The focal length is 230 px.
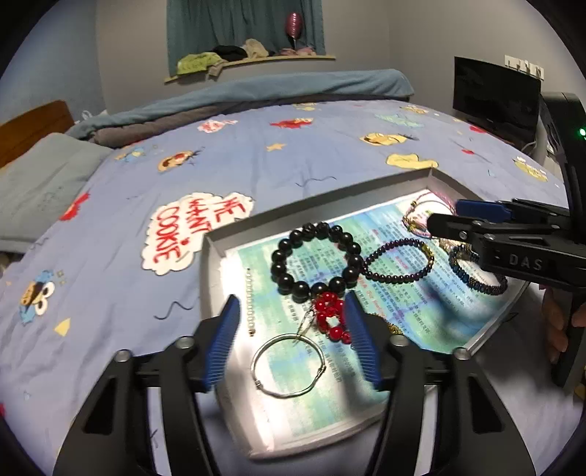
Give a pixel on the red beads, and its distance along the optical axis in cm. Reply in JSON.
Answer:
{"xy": [332, 317], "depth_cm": 15.7}

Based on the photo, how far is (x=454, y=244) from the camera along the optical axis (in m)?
0.192

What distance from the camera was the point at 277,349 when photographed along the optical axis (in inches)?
5.78

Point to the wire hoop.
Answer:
(289,366)

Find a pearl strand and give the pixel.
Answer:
[250, 300]

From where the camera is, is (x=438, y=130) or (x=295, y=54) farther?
(x=295, y=54)

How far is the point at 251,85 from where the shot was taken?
833 millimetres

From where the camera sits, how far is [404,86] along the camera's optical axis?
2.896 ft

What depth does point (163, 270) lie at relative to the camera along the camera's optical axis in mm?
209

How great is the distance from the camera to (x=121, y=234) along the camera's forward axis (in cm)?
26.4

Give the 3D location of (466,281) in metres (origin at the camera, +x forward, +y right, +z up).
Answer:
(0.161, 0.160, -0.037)

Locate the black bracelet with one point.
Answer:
[317, 262]

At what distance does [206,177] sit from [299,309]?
0.305 metres

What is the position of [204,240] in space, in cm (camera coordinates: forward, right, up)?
(19.8, -8.2, 0.1)

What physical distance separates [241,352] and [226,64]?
2192mm

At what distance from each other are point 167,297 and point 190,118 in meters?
0.895

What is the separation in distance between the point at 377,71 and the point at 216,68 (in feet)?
4.535

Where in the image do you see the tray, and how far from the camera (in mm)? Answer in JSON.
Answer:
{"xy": [315, 205], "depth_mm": 227}

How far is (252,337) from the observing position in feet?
0.510

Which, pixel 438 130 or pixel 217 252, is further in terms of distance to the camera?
pixel 438 130

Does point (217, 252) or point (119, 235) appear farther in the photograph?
point (119, 235)

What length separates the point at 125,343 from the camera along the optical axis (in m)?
0.146
